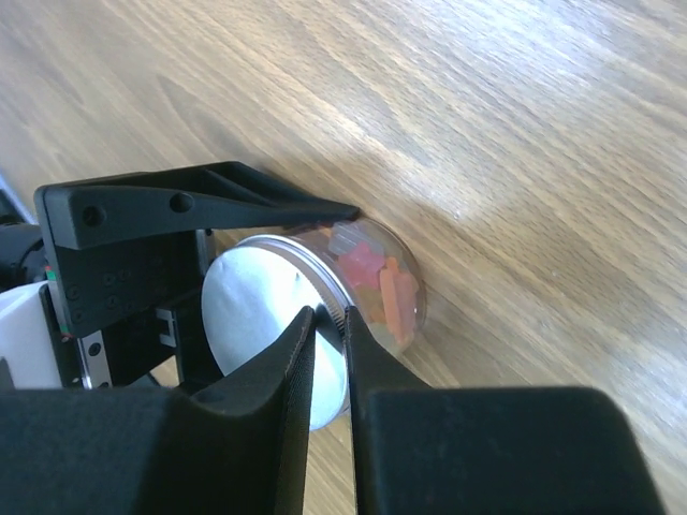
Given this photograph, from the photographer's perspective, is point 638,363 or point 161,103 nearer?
point 638,363

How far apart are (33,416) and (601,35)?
0.570ft

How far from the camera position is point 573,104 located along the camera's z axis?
0.15 meters

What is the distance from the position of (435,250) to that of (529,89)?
7.5 centimetres

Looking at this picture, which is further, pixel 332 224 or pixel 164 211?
pixel 332 224

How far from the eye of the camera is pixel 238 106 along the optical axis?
23.7 cm

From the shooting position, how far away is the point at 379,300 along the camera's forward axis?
0.17 meters

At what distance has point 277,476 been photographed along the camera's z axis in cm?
7.1

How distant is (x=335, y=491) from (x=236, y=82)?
264mm

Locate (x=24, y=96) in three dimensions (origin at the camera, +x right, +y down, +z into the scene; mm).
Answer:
(-298, -151, 385)

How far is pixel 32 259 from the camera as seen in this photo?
0.691ft

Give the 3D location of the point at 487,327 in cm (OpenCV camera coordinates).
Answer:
(6.3, 3.0, 18.7)

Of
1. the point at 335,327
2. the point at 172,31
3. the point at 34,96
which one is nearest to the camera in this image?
the point at 335,327

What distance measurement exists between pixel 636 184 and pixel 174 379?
35.3cm

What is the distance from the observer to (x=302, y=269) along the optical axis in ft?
0.50

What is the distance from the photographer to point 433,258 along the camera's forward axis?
19.3 cm

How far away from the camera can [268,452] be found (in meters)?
0.06
